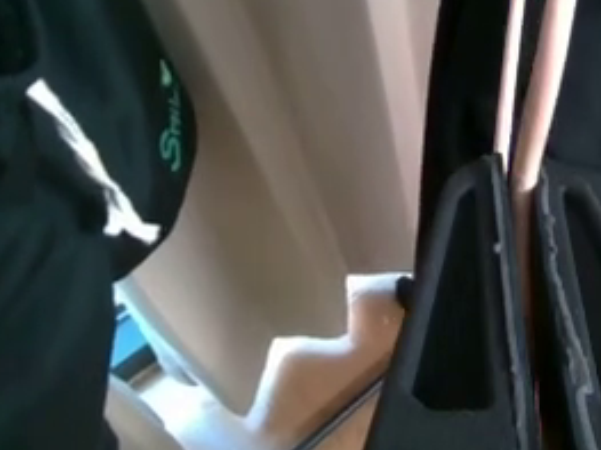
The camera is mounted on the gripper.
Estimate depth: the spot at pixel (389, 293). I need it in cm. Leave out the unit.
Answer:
132.2
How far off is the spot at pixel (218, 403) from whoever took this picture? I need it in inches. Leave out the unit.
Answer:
50.7
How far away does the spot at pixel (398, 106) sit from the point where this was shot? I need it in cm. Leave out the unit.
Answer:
95.2
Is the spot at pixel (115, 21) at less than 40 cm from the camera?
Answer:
No.
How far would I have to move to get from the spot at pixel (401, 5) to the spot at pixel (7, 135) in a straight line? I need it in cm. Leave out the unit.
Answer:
56.4
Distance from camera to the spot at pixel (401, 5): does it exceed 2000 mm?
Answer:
No.
